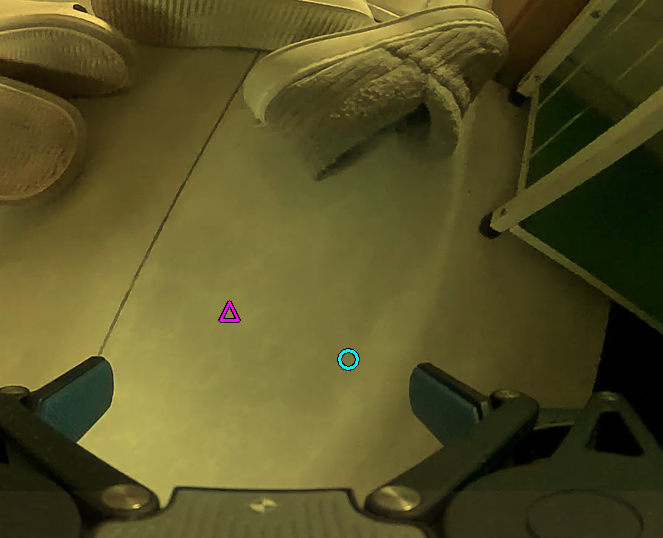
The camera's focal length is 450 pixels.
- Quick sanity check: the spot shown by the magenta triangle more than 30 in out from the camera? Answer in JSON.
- {"estimate": false}
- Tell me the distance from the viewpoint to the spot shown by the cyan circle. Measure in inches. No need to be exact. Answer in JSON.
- {"estimate_in": 15}
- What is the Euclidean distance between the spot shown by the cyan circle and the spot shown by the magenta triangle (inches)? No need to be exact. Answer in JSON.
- {"estimate_in": 4}
